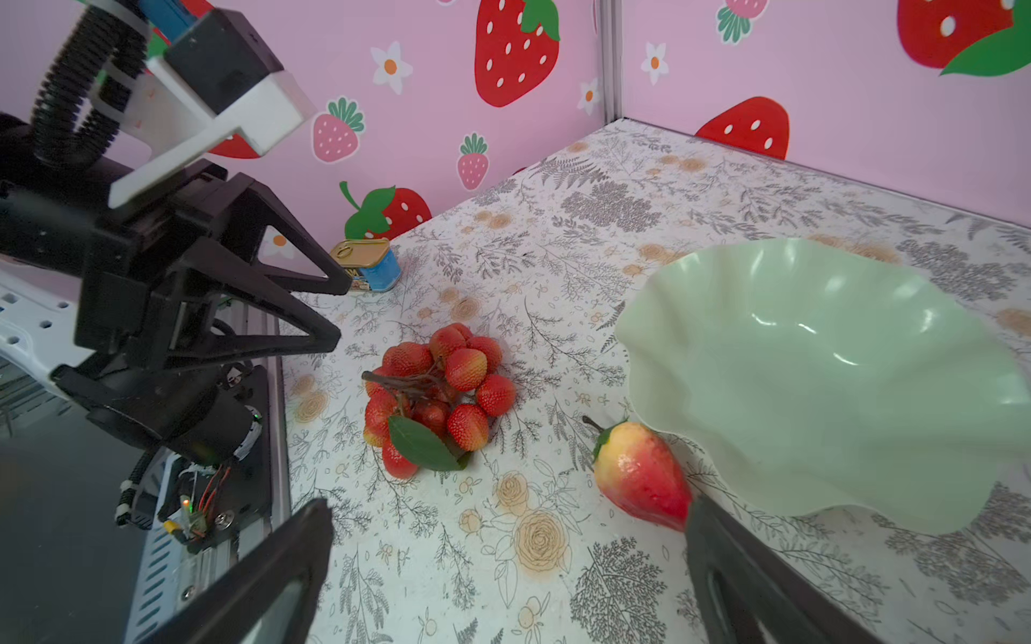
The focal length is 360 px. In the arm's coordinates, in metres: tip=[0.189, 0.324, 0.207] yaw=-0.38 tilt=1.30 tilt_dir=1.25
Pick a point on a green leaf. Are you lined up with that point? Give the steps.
Green leaf: at (413, 439)
Where the gripper would land, going straight down: (573, 643)
Error right in the image ≈ -0.101 m
Error up in the image ≈ 0.109 m
Image right, in the arm's axes = (cos(yaw), sin(yaw)) = (cos(-0.38), sin(-0.38)) = (0.929, -0.371)
Image up, in the arm's axes = (-sin(yaw), cos(yaw)) = (0.371, 0.929)
Move = error right × image right + error up × image up = -0.101 × (0.929, -0.371) + 0.109 × (0.371, 0.929) = (-0.053, 0.139) m
Target = tip + move = (0.189, 0.324) + (-0.053, 0.139) = (0.136, 0.463) m
Length of the move = √((-0.053)² + 0.139²) = 0.149 m
Lined up (within 0.02 m)? 0.149 ≥ 0.02, so no
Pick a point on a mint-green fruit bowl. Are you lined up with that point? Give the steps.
Mint-green fruit bowl: at (846, 392)
Where the gripper would land, going straight down: (573, 643)
Error right in the image ≈ 0.230 m
Error up in the image ≈ 0.128 m
Image right, in the arm's axes = (cos(yaw), sin(yaw)) = (cos(-0.38), sin(-0.38)) = (0.929, -0.371)
Image up, in the arm's axes = (-sin(yaw), cos(yaw)) = (0.371, 0.929)
Move = error right × image right + error up × image up = 0.230 × (0.929, -0.371) + 0.128 × (0.371, 0.929) = (0.261, 0.034) m
Target = tip + move = (0.189, 0.324) + (0.261, 0.034) = (0.450, 0.358) m
Length of the move = √(0.261² + 0.034²) = 0.263 m
Lined up (within 0.02 m)? 0.263 ≥ 0.02, so no
